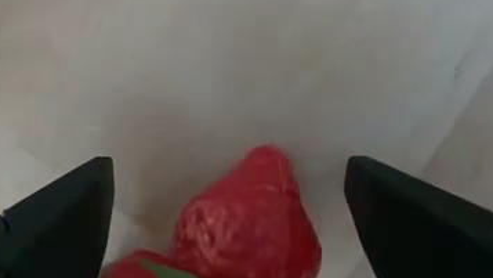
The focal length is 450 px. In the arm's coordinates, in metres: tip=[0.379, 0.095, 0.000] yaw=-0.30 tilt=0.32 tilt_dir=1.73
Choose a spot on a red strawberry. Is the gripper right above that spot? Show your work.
Red strawberry: at (247, 230)
Where the gripper would land: (234, 180)
Offset right in the image ~ 0.003 m
Offset up in the image ~ -0.007 m
Image right, in the arm's axes = (cos(yaw), sin(yaw)) = (cos(-0.30), sin(-0.30)) = (0.955, -0.296)
Image up, in the arm's axes = (-sin(yaw), cos(yaw)) = (0.296, 0.955)
Move = offset right * image right + offset up * image up = 0.003 * (0.955, -0.296) + (-0.007) * (0.296, 0.955) = (0.001, -0.008) m
Target = tip + move = (0.379, 0.095) + (0.001, -0.008) = (0.380, 0.087) m
Distance to move = sqrt(0.001**2 + (-0.008)**2) = 0.008 m
Lined up (within 0.02 m)? 0.008 < 0.02, so yes
